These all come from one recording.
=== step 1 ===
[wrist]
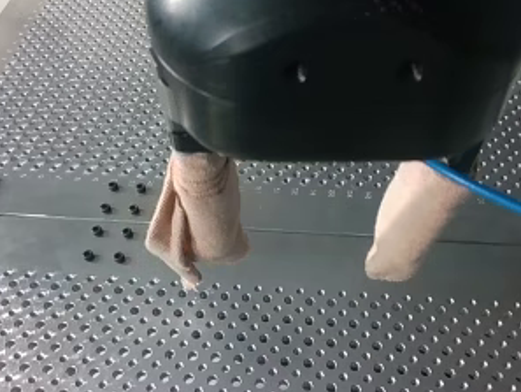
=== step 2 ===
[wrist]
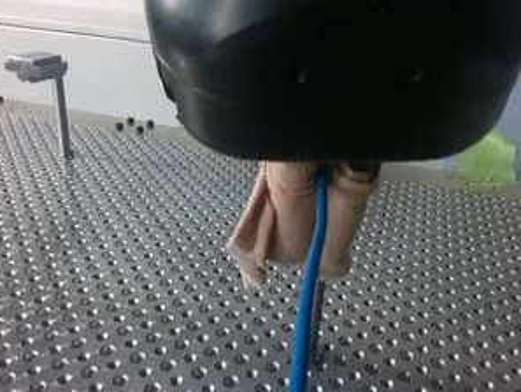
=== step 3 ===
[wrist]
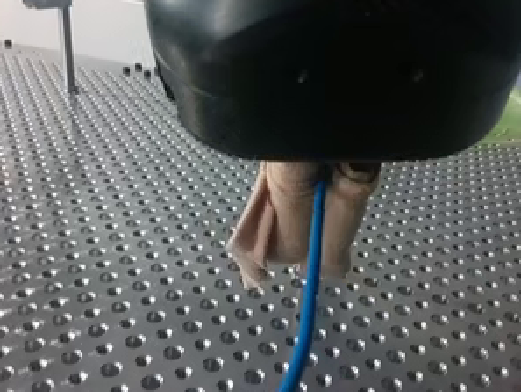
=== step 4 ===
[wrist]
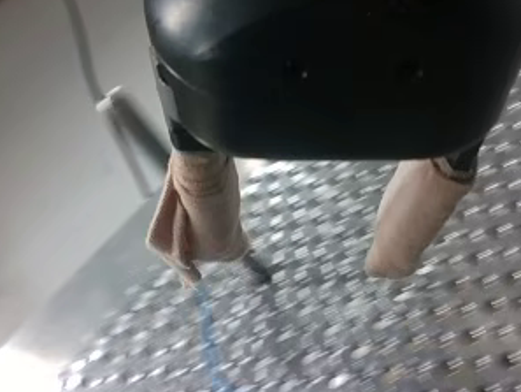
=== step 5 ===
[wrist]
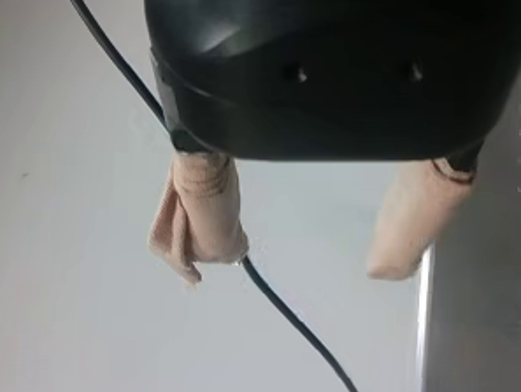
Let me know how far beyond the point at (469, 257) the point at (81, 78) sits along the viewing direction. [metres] 0.186 m
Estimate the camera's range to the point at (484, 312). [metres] 0.273 m
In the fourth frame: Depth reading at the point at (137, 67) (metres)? 1.723 m
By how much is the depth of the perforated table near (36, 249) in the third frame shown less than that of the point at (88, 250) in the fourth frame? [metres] 1.055 m
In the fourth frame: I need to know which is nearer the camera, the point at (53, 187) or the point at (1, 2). the point at (53, 187)
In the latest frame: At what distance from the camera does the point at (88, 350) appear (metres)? 0.333 m
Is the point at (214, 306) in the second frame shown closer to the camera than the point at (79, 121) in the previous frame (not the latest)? yes
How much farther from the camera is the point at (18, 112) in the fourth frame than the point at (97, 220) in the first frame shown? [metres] 1.254 m
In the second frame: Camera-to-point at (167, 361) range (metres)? 0.336 m
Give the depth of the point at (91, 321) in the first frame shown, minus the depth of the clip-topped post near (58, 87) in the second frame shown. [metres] -0.100 m
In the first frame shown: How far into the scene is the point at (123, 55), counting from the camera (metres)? 0.762 m
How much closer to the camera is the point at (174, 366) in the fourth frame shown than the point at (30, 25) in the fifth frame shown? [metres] 0.213 m
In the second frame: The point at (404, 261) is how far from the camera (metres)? 0.468 m
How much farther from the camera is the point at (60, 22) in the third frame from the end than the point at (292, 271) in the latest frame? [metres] 0.274 m
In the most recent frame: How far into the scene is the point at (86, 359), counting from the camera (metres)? 0.329 m
